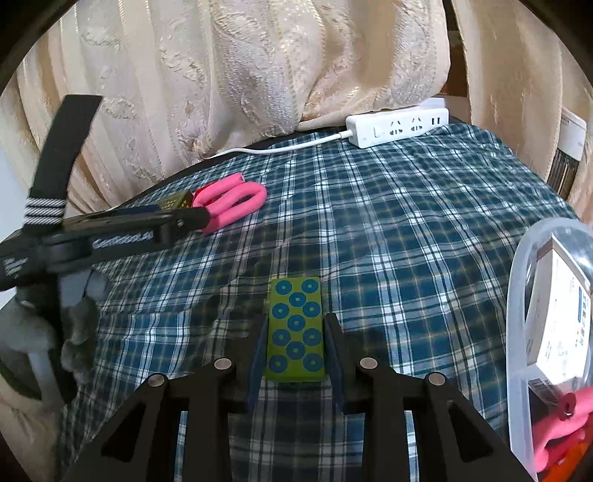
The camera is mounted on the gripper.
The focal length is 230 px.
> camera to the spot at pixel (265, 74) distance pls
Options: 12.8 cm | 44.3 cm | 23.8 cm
23.8 cm
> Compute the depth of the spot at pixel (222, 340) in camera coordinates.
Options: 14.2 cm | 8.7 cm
14.2 cm
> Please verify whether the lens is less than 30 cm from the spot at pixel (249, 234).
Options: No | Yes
Yes
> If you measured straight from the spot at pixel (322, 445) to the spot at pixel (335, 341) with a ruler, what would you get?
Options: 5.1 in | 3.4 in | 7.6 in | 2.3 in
2.3 in
